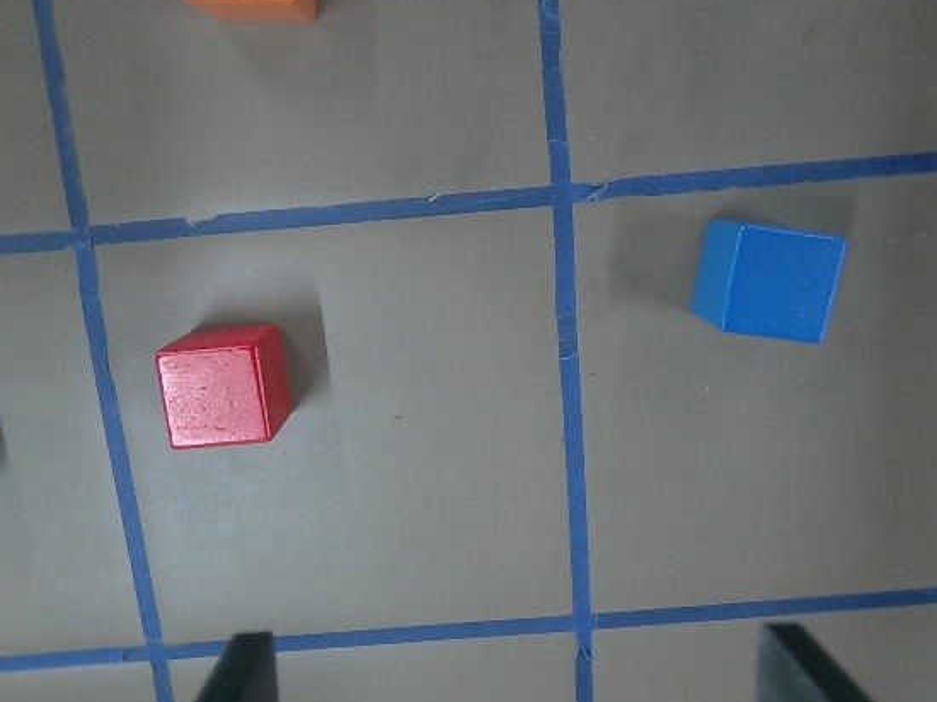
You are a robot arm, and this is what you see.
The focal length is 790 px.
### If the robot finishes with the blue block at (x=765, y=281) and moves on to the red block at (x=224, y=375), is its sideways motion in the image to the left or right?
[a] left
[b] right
a

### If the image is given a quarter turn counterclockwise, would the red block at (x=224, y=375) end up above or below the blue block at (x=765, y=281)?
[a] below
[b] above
a

